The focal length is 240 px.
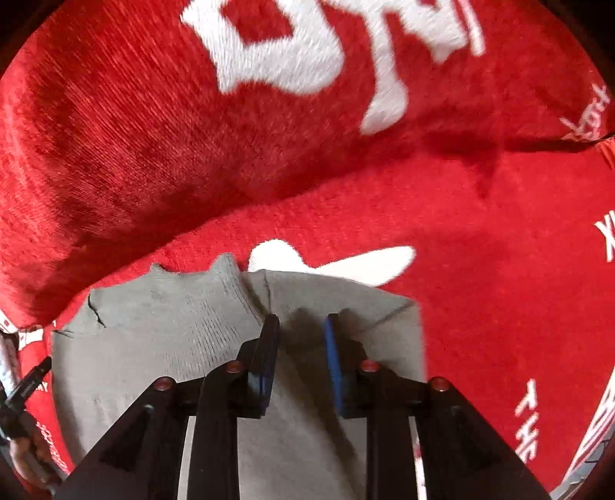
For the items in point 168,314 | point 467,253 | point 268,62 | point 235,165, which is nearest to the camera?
point 268,62

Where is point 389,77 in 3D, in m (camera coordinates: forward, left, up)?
(0.070, -0.035, 0.075)

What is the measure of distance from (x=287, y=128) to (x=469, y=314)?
0.149 meters

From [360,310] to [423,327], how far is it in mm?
42

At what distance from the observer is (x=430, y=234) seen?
0.458 feet

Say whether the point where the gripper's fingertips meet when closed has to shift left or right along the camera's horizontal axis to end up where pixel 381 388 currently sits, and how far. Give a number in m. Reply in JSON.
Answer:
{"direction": "right", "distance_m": 0.025}

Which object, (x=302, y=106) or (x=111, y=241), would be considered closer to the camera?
(x=302, y=106)

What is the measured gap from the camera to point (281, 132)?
0.305ft

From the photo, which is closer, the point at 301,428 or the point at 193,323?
the point at 301,428

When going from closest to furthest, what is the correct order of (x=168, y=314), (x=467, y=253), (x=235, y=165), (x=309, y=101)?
1. (x=309, y=101)
2. (x=235, y=165)
3. (x=467, y=253)
4. (x=168, y=314)

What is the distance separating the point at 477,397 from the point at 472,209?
0.429ft

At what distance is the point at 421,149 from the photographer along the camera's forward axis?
0.126 meters

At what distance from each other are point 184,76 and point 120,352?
8.95 inches

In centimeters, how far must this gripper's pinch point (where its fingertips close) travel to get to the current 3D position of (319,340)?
1.6

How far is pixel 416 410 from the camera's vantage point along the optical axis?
0.215ft

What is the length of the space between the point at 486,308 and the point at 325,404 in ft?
0.395

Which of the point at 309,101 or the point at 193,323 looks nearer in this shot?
the point at 309,101

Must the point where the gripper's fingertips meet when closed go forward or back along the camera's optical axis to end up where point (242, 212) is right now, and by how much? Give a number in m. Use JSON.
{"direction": "forward", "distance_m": 0.029}

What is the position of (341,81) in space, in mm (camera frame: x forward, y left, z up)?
(71, -14, 69)

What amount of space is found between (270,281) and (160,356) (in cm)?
11.1

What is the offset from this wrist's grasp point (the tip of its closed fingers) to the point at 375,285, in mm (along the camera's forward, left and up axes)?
(11, -42, 22)

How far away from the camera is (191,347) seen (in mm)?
147

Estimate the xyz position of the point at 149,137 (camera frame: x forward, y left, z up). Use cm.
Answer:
(7.0, 6.1, 4.9)

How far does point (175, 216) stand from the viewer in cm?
13.5

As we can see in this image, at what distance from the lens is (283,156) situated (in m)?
0.111

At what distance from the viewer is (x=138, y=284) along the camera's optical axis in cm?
17.6

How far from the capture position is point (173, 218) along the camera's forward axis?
0.448ft
